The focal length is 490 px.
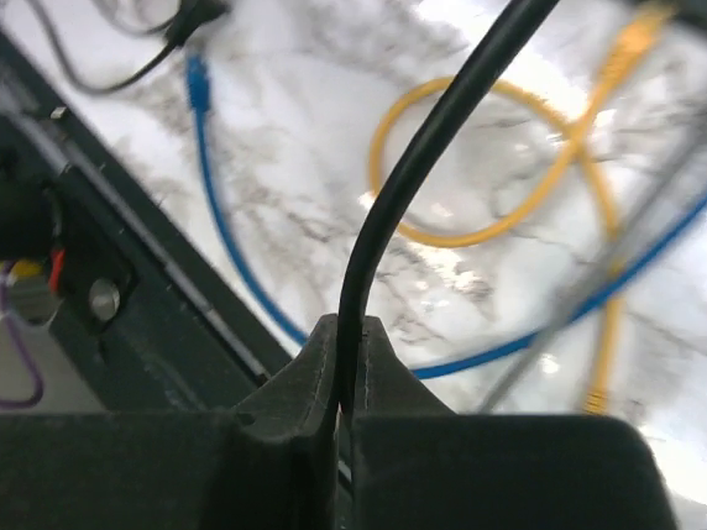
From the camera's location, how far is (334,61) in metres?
0.27

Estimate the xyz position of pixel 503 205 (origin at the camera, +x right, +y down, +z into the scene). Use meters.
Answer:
(0.074, -0.029, 0.236)

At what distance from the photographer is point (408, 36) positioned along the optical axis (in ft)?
0.81

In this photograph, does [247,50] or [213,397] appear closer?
[247,50]

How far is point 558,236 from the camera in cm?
22.6

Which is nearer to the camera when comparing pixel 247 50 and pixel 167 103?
pixel 247 50

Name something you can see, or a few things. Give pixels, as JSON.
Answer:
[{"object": "thin black cable", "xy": [388, 200]}]

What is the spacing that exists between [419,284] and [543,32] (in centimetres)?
13.5

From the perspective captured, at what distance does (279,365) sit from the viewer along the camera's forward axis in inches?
12.12

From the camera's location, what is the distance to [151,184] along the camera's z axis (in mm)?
341

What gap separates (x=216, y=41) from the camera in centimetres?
30.1

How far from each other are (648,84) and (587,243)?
0.07m

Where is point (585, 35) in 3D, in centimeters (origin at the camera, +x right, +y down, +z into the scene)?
(10.3, -10.3, 21.0)

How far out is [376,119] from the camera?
0.26 m

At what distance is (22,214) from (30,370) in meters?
0.15

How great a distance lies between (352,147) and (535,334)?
137 mm

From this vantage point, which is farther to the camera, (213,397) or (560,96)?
(213,397)

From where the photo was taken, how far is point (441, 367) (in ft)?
0.84
